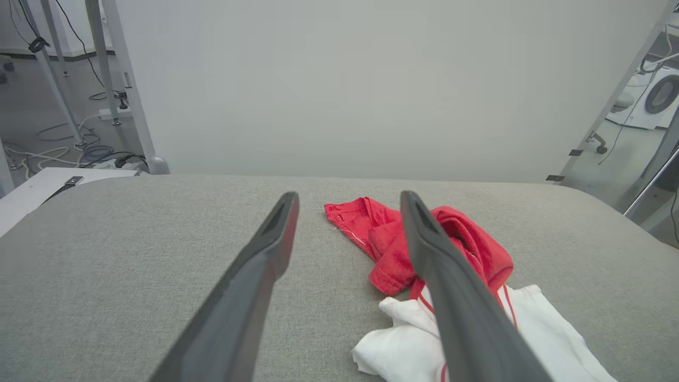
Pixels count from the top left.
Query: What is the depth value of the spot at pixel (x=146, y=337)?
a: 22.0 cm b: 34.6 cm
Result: a: 22.0 cm
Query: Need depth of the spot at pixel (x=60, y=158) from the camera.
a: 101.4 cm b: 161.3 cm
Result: a: 101.4 cm
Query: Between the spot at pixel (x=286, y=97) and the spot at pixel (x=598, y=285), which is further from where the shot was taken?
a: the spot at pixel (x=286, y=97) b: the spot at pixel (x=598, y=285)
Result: a: the spot at pixel (x=286, y=97)
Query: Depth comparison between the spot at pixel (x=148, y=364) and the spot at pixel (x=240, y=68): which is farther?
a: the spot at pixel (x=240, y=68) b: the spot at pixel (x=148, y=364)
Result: a: the spot at pixel (x=240, y=68)
